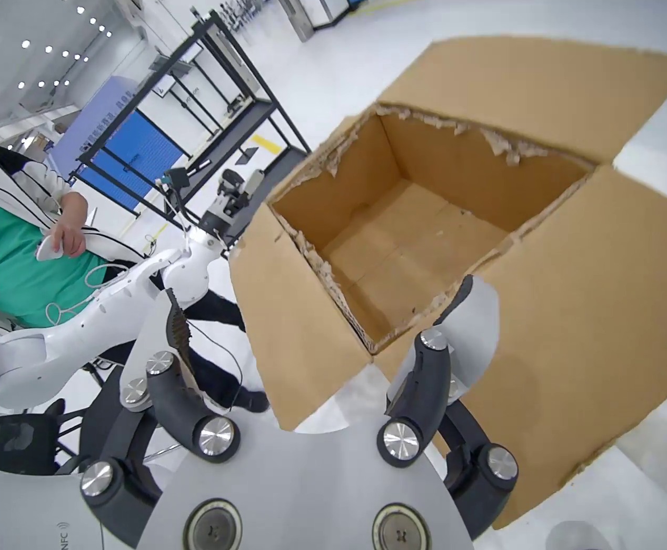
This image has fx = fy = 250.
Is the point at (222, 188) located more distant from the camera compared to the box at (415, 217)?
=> yes
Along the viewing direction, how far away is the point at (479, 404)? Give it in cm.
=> I'd estimate 16.2 cm.
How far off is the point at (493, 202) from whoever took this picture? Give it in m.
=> Somewhere near 0.339 m.
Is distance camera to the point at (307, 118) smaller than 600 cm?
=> yes
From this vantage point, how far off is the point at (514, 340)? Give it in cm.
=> Looks like 16.8 cm.
